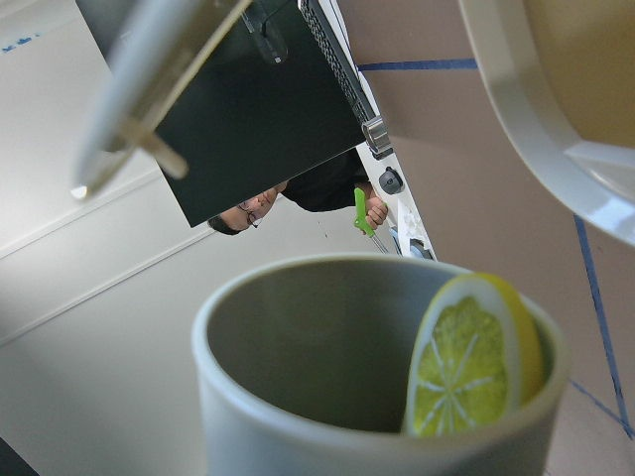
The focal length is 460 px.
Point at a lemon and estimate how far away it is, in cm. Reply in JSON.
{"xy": [477, 369], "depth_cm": 10.8}
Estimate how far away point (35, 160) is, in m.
2.372
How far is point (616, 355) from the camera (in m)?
0.432
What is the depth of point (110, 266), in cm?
262.3
